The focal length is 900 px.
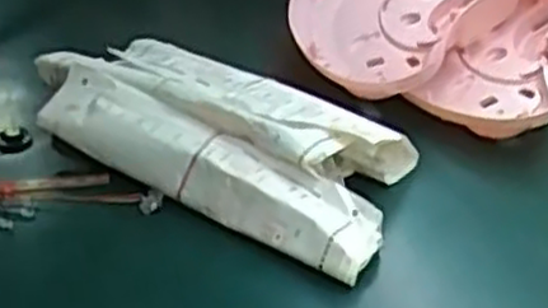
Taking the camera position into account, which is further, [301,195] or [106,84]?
[106,84]

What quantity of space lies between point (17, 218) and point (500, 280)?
355mm

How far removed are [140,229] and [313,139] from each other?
0.468ft

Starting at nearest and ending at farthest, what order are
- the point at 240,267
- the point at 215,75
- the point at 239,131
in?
the point at 240,267 < the point at 239,131 < the point at 215,75

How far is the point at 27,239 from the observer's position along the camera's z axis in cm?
67.0

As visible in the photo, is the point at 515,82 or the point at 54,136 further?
the point at 515,82

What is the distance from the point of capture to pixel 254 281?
0.604m

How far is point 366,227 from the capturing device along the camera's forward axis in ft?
2.100

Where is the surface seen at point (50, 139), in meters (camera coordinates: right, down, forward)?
(-0.177, -0.012, 0.722)

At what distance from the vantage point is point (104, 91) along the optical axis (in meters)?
0.730

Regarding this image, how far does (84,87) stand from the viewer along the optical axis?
0.742m

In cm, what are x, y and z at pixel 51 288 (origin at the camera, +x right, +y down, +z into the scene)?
(-15.2, 9.1, 62.8)

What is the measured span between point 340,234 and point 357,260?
21 mm

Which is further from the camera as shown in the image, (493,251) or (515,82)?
(515,82)

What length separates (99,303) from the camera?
1.994 feet

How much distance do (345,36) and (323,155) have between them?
0.702ft

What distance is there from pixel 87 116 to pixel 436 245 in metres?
0.289

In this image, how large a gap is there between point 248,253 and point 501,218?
0.197m

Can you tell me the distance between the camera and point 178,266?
0.625 m

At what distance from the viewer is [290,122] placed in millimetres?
703

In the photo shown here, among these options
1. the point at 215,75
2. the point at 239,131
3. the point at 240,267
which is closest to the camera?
the point at 240,267

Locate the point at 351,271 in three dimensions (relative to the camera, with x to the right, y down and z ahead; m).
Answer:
(0.053, 0.080, 0.613)

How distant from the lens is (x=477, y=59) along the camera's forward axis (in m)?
0.848
